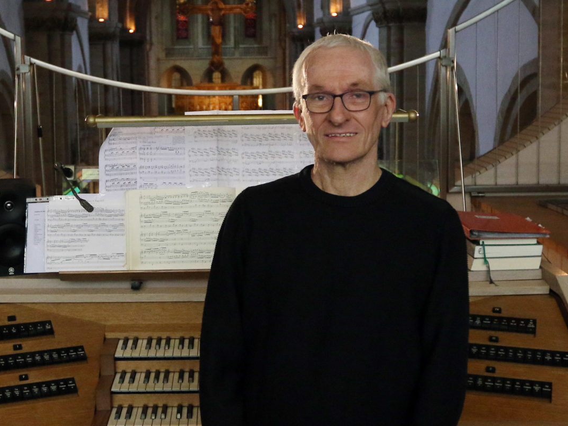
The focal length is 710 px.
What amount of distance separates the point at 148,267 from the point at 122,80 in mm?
11005

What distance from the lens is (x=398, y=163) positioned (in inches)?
165

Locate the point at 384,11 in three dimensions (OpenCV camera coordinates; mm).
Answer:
(1393, -2814, 10028)

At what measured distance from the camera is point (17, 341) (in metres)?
2.11

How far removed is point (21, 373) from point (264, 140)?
1.07 metres

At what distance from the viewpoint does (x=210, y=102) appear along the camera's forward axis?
12860mm

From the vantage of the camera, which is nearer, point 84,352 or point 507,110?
point 84,352

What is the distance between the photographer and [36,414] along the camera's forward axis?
6.47 feet

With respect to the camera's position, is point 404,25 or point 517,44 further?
point 404,25

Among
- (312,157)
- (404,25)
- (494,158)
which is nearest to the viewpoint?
(312,157)

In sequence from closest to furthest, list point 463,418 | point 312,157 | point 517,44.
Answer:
point 463,418, point 312,157, point 517,44

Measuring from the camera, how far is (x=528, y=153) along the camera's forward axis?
5.96 metres

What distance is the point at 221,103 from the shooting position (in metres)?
12.8

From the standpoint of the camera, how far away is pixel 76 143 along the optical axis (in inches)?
422

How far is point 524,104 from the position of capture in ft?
26.1

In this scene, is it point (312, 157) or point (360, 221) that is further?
point (312, 157)

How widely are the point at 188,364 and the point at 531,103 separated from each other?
6846 millimetres

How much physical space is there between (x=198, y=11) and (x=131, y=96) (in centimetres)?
221

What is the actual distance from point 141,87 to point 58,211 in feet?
5.39

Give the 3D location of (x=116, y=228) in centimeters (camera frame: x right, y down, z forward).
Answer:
(-53, 5, 225)

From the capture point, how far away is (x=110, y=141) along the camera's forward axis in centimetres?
235

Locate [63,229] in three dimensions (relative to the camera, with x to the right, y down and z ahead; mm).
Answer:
(-701, 53, 2231)

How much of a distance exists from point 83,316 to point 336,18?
10.1 metres
